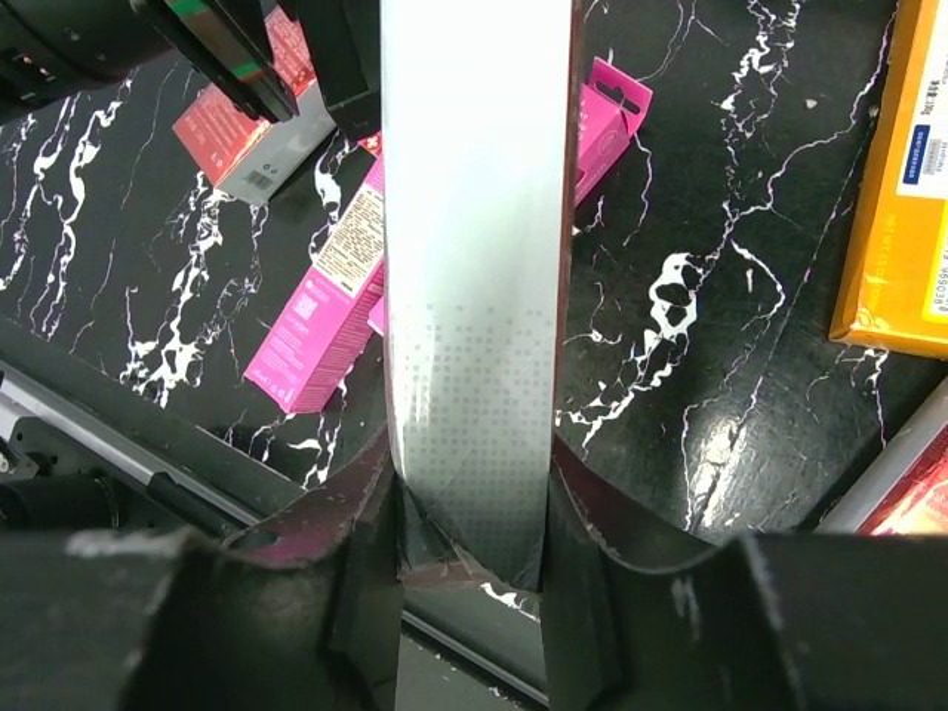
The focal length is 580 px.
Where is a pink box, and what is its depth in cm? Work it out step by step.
Pixel: (320, 332)
Endpoints: (308, 269), (371, 309)
Size in the image = √((371 − 308)² + (309 − 269)²) = 75 px
True size ≈ 4.1 cm
Depth = focal length × true size ÷ size in the image = 580 × 4.1 ÷ 75 = 31.7 cm
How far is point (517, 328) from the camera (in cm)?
10.6
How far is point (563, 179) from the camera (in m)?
0.103
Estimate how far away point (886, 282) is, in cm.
22.5
